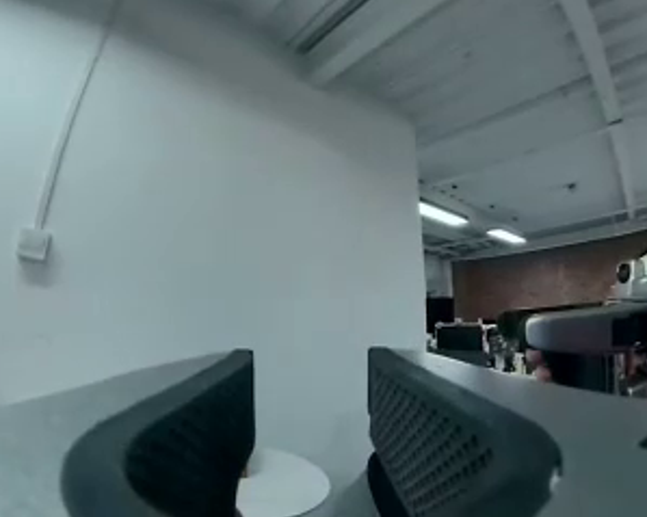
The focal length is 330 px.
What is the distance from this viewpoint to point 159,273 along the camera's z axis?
3.511 feet

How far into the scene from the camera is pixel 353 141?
1813 mm

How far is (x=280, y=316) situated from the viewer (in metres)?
1.375

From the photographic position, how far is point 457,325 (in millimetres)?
3932

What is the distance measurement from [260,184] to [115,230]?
0.625m

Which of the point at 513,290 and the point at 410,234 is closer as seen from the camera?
the point at 410,234

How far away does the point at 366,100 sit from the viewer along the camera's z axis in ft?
6.460

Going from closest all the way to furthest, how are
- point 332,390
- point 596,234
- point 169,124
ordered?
point 169,124 < point 332,390 < point 596,234

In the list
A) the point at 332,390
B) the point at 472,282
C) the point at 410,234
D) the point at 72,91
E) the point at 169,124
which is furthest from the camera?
the point at 472,282

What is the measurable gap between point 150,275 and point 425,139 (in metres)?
2.456

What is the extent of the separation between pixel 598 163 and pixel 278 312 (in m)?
3.721

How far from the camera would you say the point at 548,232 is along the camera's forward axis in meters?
4.880

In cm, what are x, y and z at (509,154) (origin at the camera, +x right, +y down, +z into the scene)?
(179.9, -93.2, 278.3)

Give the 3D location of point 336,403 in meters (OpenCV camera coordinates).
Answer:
(0.062, 0.685, 1.527)

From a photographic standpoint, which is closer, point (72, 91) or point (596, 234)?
point (72, 91)

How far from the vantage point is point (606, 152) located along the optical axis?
2.639 m

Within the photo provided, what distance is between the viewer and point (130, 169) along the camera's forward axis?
1017mm

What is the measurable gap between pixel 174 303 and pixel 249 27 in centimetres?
140.7

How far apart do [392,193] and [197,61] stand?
1.353 m

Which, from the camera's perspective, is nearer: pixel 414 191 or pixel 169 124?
pixel 169 124

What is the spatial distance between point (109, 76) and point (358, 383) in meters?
1.749

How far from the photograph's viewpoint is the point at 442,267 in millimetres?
5455

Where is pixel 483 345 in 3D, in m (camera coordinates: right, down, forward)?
(1.842, 1.052, 3.651)
